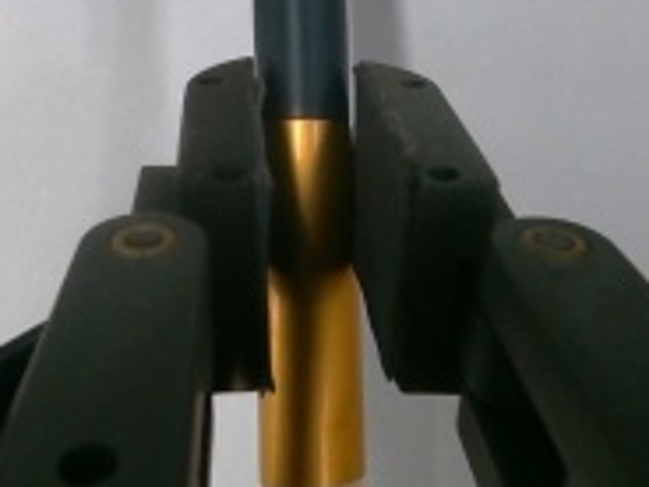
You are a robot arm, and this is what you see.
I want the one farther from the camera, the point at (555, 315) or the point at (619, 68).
the point at (619, 68)

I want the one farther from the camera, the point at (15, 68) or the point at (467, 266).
the point at (15, 68)

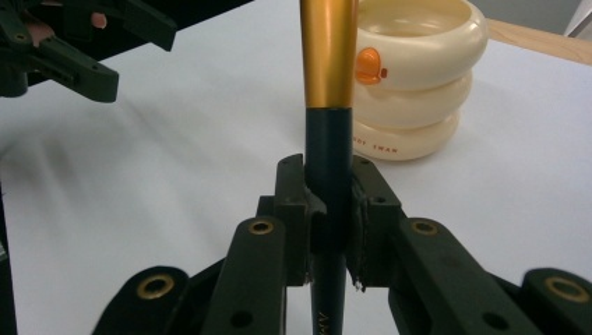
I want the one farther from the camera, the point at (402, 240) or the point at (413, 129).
the point at (413, 129)

